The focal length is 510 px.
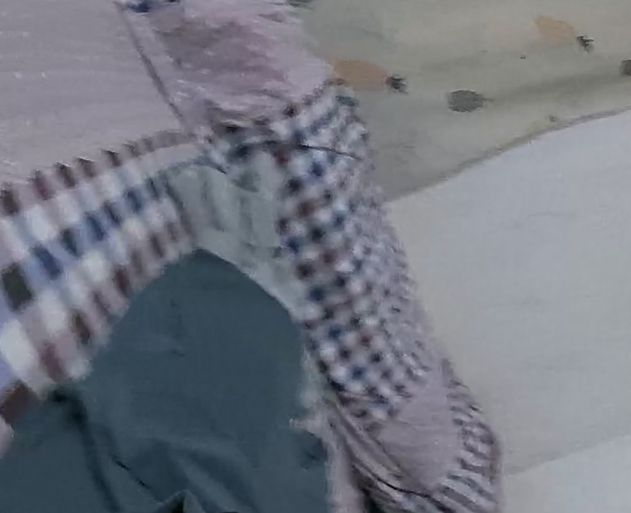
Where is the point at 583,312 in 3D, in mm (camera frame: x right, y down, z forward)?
(880, 119, 1505)

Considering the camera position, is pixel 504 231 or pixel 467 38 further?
pixel 504 231

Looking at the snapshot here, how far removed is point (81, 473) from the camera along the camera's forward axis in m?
0.218

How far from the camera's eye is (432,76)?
4.217 ft

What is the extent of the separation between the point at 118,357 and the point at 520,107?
4.358 feet

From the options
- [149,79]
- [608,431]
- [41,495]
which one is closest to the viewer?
[41,495]

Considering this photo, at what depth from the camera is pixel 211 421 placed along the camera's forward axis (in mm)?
340

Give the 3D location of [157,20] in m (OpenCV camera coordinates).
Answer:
(-0.212, -0.375, 0.702)

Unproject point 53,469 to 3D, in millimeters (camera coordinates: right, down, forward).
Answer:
(-124, 98, 204)

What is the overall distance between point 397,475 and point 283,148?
747 millimetres

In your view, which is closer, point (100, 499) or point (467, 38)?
point (100, 499)

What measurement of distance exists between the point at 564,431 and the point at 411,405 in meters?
0.985

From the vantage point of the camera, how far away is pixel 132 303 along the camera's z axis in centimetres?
36.4

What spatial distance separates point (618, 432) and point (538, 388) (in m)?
0.479

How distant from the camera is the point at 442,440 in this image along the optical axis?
3.622 feet

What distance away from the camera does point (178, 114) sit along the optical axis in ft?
2.336

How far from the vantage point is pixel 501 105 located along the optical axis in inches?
51.63

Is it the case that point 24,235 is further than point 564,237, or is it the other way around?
point 564,237

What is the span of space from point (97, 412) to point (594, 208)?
60.29 inches

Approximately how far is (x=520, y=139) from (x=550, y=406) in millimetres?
894

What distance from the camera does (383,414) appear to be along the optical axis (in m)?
1.015

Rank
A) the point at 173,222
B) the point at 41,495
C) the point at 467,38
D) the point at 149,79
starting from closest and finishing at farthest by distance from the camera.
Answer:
the point at 41,495 < the point at 173,222 < the point at 149,79 < the point at 467,38

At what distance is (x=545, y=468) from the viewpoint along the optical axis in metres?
1.667
